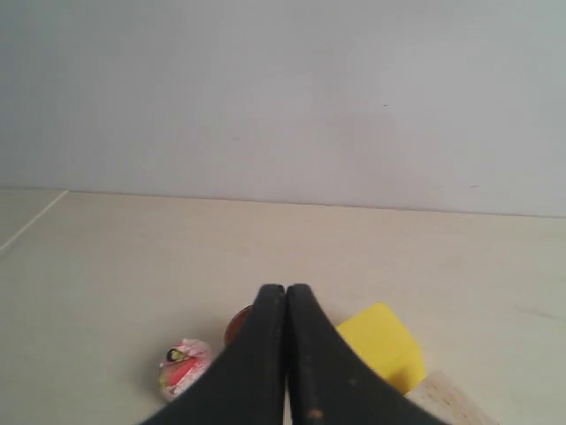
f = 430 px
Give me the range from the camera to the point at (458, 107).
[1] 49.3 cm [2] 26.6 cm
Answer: 1
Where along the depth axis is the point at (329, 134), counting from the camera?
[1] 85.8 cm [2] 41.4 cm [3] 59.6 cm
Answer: 3
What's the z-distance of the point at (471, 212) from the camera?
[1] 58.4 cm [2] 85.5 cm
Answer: 1
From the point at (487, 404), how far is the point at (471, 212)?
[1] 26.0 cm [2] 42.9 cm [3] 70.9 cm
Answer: 1
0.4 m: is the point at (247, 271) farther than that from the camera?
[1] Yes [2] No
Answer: 1
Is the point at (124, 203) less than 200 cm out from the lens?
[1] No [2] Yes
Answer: 2
